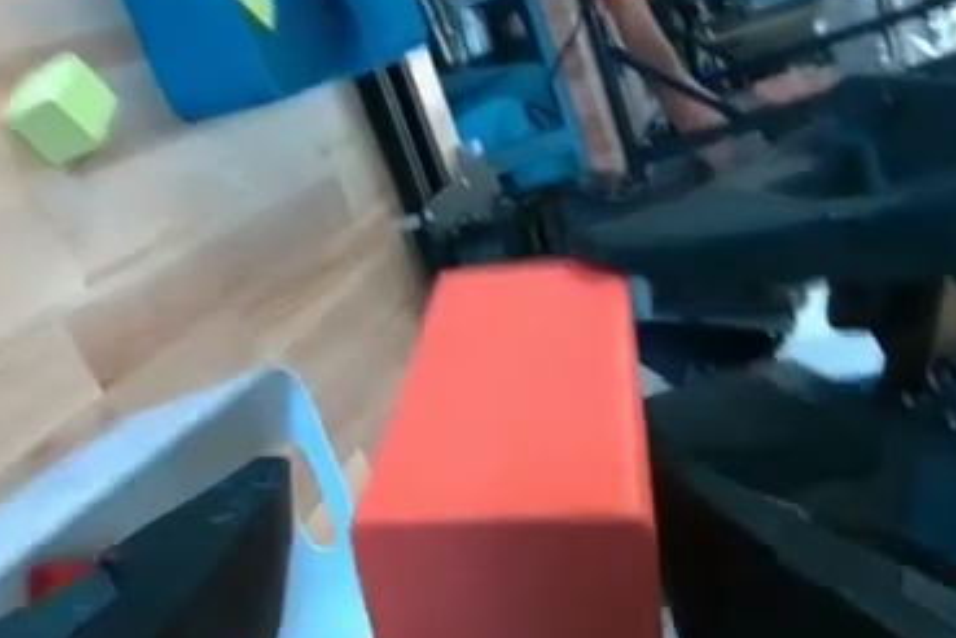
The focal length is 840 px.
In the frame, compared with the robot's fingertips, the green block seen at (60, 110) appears higher.
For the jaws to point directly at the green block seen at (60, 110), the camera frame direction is up.
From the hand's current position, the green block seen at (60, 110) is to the left.
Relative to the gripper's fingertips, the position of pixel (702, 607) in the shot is lower.
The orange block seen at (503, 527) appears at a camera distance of 82mm.
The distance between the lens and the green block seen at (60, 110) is 355mm.
